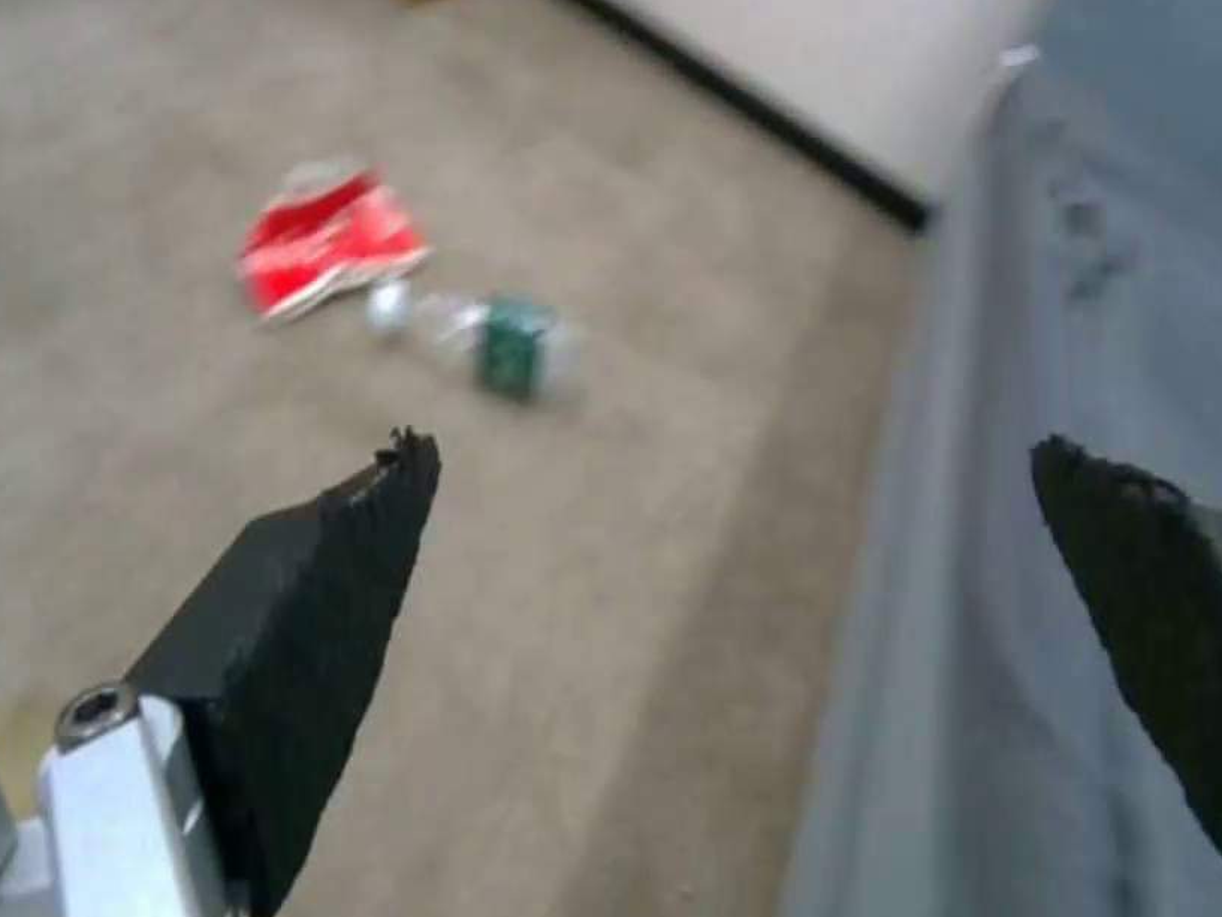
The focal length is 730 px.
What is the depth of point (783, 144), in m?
1.303
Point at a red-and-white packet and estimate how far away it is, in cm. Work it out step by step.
Position in the image: (334, 231)
Edge pixels: (241, 264), (396, 201)
Span in the image = sqrt((396 - 241)^2 + (264 - 201)^2) = 167 px
True span: about 15.7 cm
Distance = focal length * true span / span in the image = 730 * 15.7 / 167 = 68.6 cm
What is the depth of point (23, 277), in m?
0.552
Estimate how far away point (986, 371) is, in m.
0.389
